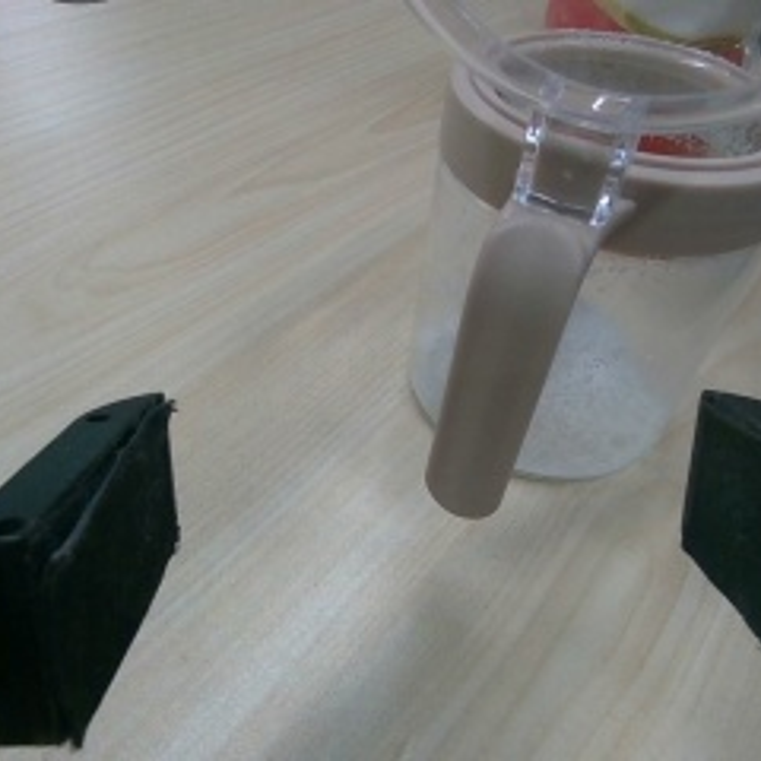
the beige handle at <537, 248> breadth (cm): 1.6
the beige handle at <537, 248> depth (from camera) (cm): 11.4
